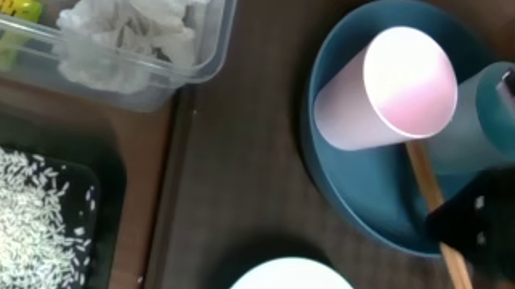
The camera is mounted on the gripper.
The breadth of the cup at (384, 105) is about 4 in.
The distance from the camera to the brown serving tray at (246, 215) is 15 in.
